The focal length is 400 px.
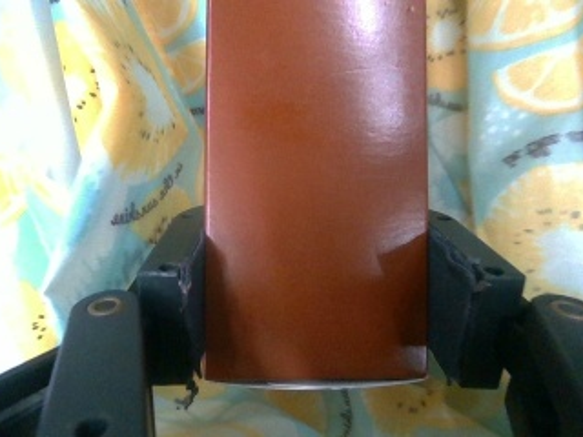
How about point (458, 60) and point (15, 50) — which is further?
point (458, 60)

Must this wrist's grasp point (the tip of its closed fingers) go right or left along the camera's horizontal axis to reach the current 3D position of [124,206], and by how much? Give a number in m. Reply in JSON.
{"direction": "left", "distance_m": 0.046}

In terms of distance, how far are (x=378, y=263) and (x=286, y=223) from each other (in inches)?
0.83

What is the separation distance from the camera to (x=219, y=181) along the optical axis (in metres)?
0.084

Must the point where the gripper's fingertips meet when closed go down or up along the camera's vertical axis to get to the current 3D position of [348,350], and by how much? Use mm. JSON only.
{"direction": "down", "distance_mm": 21}

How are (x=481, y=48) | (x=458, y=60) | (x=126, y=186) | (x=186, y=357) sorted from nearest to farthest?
(x=186, y=357)
(x=126, y=186)
(x=481, y=48)
(x=458, y=60)

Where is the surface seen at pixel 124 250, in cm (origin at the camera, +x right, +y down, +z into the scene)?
(-4.0, 0.8, 9.3)

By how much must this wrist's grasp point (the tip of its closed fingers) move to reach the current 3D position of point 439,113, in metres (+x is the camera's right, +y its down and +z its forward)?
(0.057, -0.049, 0.049)

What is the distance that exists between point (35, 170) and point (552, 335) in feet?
0.504

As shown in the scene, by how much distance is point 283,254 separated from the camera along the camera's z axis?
0.084 meters

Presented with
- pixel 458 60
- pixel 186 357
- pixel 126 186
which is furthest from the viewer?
pixel 458 60

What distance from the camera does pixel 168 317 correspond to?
70 millimetres

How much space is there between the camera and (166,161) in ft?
0.365

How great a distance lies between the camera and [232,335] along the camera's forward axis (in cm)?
8.2

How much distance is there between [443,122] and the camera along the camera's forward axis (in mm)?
161

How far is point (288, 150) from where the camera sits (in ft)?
0.280

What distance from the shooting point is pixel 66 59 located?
0.133 m

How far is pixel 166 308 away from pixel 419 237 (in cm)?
5.3

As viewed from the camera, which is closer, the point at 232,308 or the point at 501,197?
the point at 232,308

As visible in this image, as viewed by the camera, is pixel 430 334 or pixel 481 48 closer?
pixel 430 334

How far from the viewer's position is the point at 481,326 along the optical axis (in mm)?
71

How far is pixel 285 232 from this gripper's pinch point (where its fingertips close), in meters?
0.029

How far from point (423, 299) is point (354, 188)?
2.7cm

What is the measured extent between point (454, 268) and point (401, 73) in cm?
4.3

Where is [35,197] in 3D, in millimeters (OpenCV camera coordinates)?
(-93, -8, 138)

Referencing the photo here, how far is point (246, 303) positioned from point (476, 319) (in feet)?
0.142

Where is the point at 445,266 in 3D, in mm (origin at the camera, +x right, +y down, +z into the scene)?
(30, 9, 79)
